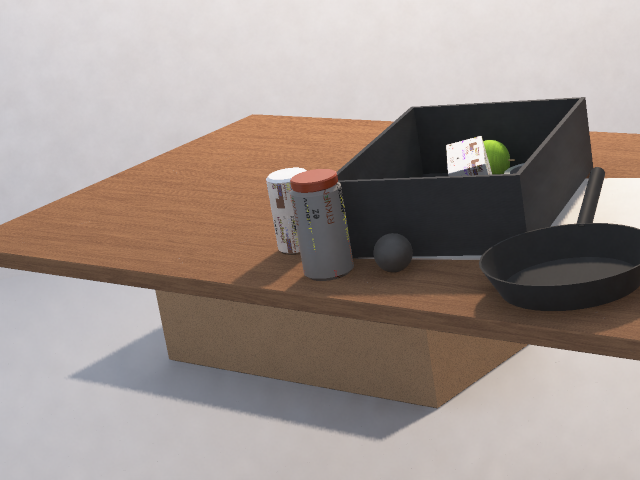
> Not the pixel distance, the real one: how far is the ball at (393, 252) from the jar at (321, 224)? Round it.
~0.1 m
> Am I right that the ball at (393, 252) is closer to the camera than pixel (518, 143), or not?
yes
> Camera distance of the jar at (321, 224)? Round it.
Somewhere near 2.5 m.
> Of pixel (436, 163) and pixel (386, 249), which sits deeper in the scene?
My answer is pixel (436, 163).
> The pan at (567, 261) — depth? Round it.
That's 2.4 m.
> Judging by depth only, is pixel (322, 233) nearer to the viewer than pixel (542, 1)?
yes
> Judge whether pixel (115, 277) lies more than 5 m away from the camera.
no
> Give me the range from the camera to pixel (423, 112). Round it.
2.9 m.
